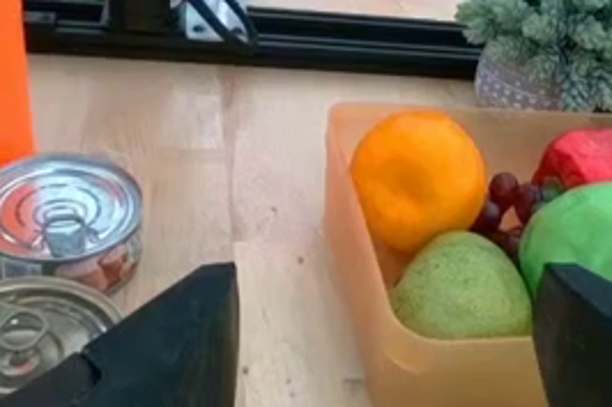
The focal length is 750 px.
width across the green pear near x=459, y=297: 0.06 metres
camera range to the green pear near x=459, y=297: 0.32 metres
